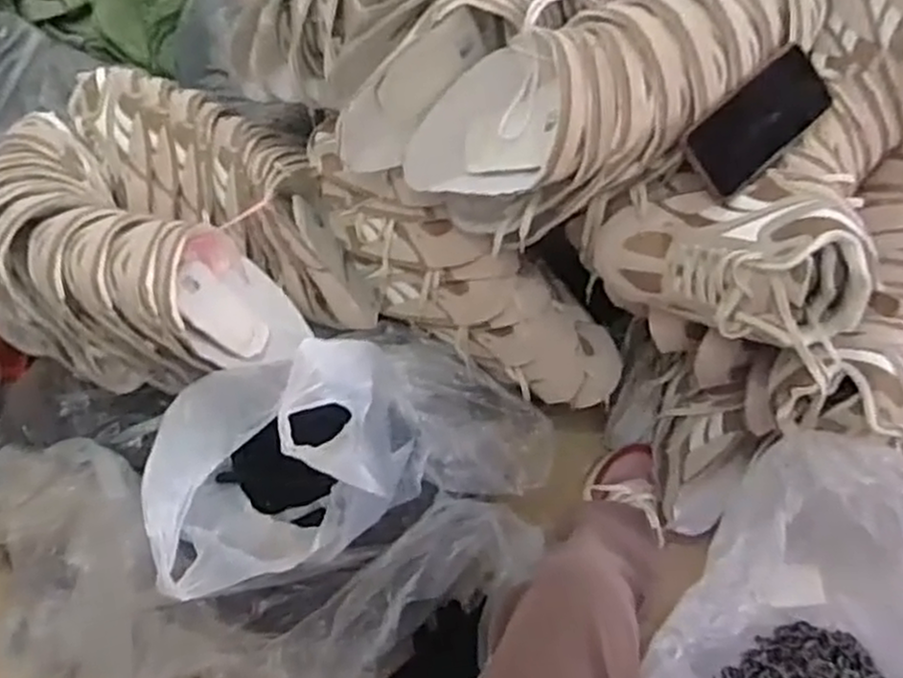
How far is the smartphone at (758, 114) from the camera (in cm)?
72.8
